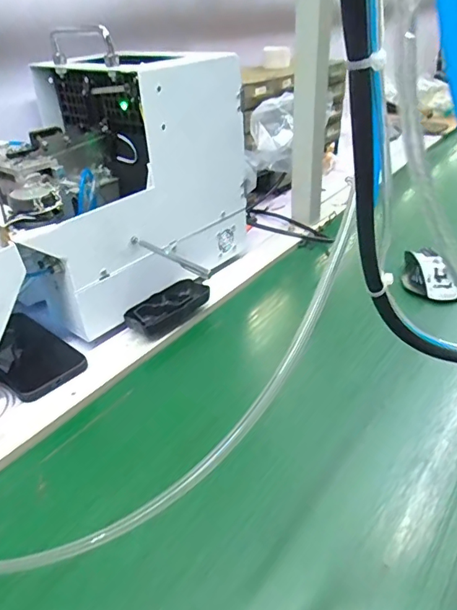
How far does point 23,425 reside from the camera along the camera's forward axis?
17.89 inches

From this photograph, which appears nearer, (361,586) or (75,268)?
(361,586)

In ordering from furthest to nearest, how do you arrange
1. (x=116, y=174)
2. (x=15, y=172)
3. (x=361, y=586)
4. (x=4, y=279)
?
(x=116, y=174) > (x=15, y=172) > (x=4, y=279) > (x=361, y=586)

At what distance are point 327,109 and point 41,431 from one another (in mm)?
624

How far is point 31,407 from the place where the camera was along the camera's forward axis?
477 mm

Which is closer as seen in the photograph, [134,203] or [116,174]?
[134,203]

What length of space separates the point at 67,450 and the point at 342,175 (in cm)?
85.0

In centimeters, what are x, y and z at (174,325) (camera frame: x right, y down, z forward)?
(-6.5, 2.5, 57.9)

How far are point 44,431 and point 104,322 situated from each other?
147mm

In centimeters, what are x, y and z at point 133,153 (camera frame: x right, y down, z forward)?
(-11.5, -18.4, 58.2)

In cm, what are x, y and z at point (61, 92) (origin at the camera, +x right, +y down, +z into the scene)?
(-21.4, -27.3, 61.4)

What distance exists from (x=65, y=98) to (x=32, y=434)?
0.42m

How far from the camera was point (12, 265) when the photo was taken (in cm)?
45.2

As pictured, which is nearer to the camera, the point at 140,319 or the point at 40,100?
the point at 140,319

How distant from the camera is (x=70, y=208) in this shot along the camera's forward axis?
0.54 metres

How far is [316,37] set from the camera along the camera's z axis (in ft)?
2.16

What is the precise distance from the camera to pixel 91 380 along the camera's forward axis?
1.691 feet

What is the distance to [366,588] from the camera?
338mm

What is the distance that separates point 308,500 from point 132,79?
0.45 metres

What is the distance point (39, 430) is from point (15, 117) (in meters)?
0.40

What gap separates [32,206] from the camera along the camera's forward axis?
0.46 m

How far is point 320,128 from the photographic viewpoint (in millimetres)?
758

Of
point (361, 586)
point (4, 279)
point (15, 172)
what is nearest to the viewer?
point (361, 586)
